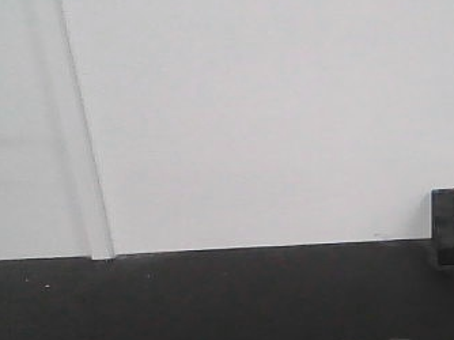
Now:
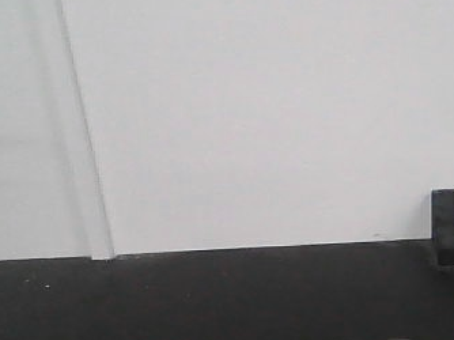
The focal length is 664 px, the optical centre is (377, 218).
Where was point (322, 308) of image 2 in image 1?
[322, 307]
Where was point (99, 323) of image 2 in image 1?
[99, 322]
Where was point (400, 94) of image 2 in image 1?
[400, 94]
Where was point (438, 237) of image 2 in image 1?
[438, 237]
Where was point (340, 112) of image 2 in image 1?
[340, 111]
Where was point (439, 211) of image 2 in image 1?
[439, 211]
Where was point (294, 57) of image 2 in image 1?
[294, 57]
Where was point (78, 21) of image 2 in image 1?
[77, 20]
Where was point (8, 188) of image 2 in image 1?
[8, 188]
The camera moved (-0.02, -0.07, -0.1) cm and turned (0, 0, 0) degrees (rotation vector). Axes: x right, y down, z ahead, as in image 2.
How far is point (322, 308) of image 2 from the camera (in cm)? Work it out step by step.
In image 1: (322, 307)
Lens distortion: small
Corrected for the turn = (322, 307) rotated by (0, 0, 0) degrees = (322, 307)
Disparity in y = 307 - 308 = -1 px, too small to triangulate
Depth by eye ≈ 71.7 cm
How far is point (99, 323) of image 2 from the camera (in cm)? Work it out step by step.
In image 1: (99, 322)
Lens distortion: small
Corrected for the turn = (99, 322) rotated by (0, 0, 0) degrees = (99, 322)
Disparity in y = 322 - 323 = -1 px, too small to triangulate
Depth by eye ≈ 70.6 cm
